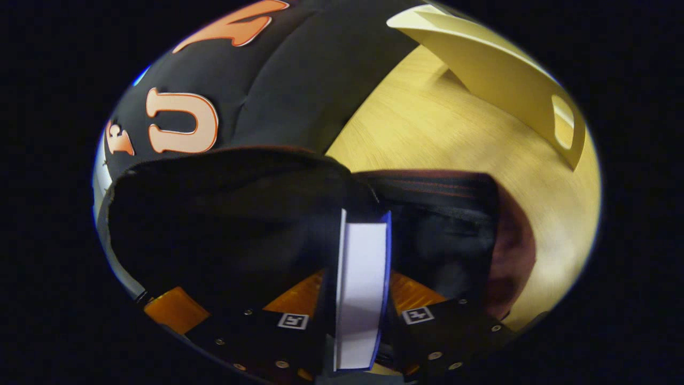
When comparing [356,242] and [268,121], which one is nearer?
[356,242]

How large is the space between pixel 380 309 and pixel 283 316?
0.066 meters

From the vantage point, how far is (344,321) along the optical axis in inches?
3.49

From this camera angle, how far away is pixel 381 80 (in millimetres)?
395

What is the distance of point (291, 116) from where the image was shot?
0.402 metres

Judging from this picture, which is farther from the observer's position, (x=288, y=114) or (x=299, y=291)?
(x=288, y=114)

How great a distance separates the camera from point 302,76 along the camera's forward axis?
306 mm

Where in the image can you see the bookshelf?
(497, 70)

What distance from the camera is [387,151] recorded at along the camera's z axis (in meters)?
0.346

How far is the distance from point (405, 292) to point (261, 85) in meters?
0.484

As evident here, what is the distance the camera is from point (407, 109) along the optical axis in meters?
0.312

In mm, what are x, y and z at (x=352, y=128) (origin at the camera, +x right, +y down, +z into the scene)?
(28, -233, 478)

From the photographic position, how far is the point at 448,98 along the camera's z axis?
226 mm

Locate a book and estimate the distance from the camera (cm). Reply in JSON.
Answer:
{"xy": [364, 267], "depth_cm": 10.8}

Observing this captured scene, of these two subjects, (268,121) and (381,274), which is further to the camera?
(268,121)

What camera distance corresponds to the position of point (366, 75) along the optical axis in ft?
1.183

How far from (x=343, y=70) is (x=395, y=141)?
261mm

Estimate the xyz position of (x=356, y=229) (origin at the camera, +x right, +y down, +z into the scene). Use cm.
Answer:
(0.9, 2.7, 11.9)

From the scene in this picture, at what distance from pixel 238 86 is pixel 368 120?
0.360 meters
